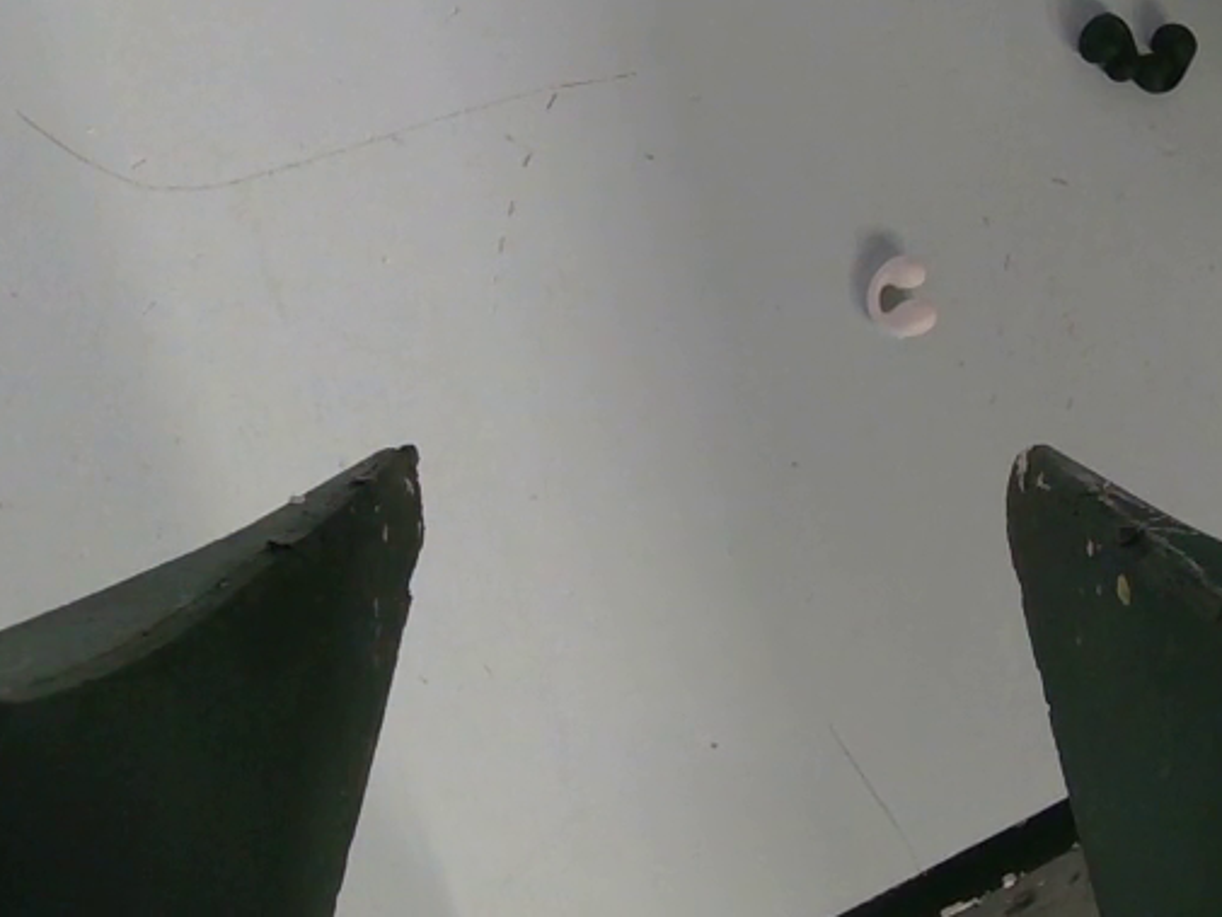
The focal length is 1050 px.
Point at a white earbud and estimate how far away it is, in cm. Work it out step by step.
Pixel: (908, 318)
Edge pixels: (889, 261), (909, 336)
Apparent size = sqrt((909 - 889)^2 + (336 - 261)^2) = 78 px
True size: about 2.7 cm
Distance from the camera = focal length * true size / apparent size = 1050 * 2.7 / 78 = 36.3 cm
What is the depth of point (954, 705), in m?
0.394
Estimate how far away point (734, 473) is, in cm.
35.2
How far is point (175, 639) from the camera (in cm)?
8.5
